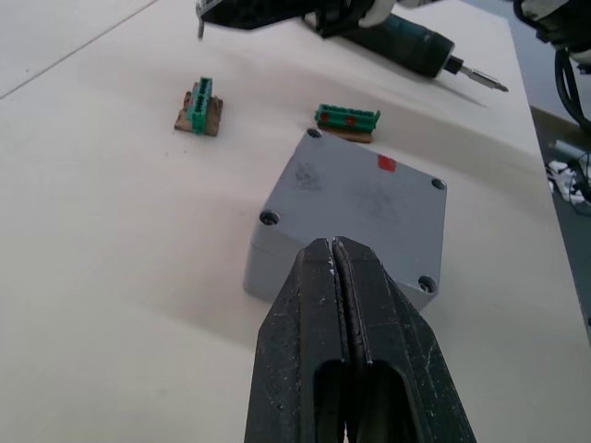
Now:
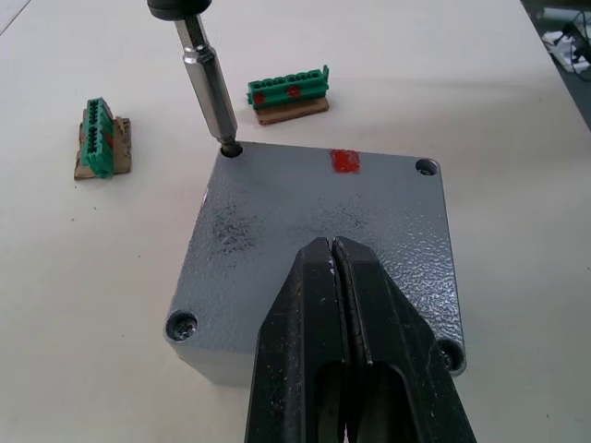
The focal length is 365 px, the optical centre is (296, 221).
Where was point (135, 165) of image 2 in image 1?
[220, 133]
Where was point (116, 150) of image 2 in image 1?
[210, 118]
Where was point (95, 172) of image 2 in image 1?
[194, 126]
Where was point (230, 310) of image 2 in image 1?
[301, 218]
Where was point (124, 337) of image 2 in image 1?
[192, 239]
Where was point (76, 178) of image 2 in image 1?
[175, 127]
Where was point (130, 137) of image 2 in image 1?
[221, 113]
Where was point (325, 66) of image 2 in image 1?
[378, 111]
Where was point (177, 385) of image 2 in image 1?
[224, 281]
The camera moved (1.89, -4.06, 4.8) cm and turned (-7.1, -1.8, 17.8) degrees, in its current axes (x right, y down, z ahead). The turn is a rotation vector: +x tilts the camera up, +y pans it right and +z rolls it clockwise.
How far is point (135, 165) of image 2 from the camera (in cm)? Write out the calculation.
In image 1: (220, 133)
Lens distortion: small
Corrected for the turn = (220, 133) rotated by (7.1, 1.8, -17.8) degrees = (198, 112)
Disparity in x = 198 - 135 = 63 px
Pixels from centre = 198 - 296 = -98 px
Depth = (focal length * move right - pixels from centre * move ahead) / disparity = (365 * 1.89 - (-98) * 4.8) / 63 = (689.85 - (-470.4)) / 63 = 1160.25 / 63 = 18.4 cm
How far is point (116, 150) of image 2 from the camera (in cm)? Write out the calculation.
In image 1: (210, 118)
Lens distortion: small
Corrected for the turn = (210, 118) rotated by (7.1, 1.8, -17.8) degrees = (184, 100)
Disparity in x = 184 - 116 = 68 px
Pixels from centre = 184 - 296 = -112 px
Depth = (focal length * move right - pixels from centre * move ahead) / disparity = (365 * 1.89 - (-112) * 4.8) / 68 = (689.85 - (-537.6)) / 68 = 1227.45 / 68 = 18.1 cm
